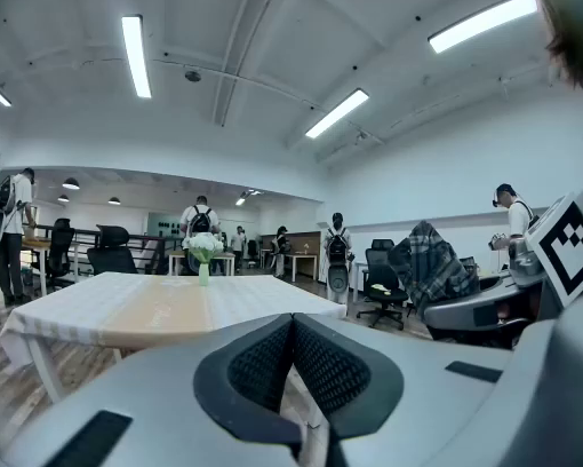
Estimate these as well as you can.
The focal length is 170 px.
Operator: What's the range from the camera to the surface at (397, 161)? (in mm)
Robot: Depth: 3105 mm.
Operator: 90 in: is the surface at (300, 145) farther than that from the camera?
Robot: yes
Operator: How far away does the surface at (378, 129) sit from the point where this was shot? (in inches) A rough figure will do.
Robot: It's roughly 123 in from the lens.
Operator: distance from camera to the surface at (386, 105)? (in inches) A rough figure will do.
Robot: 97 in from the camera.
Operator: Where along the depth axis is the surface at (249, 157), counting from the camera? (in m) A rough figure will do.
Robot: About 3.73 m.
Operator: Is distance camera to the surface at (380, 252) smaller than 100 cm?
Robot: no
